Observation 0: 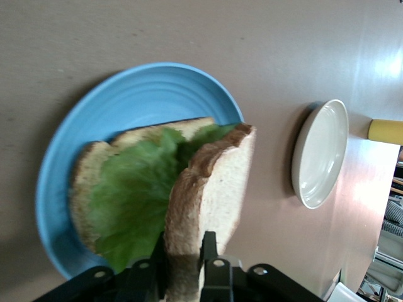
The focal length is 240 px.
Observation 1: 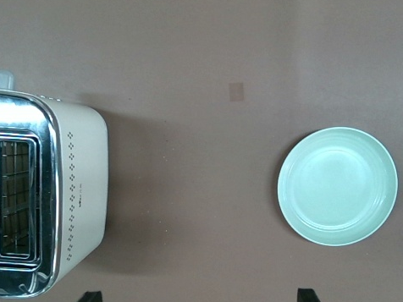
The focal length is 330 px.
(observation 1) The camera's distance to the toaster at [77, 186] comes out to 431mm.
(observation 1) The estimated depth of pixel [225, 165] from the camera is 555mm.
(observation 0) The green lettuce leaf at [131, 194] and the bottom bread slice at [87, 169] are 37mm apart.
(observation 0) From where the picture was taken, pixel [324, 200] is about 477mm away.
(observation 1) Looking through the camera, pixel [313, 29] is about 534mm away.
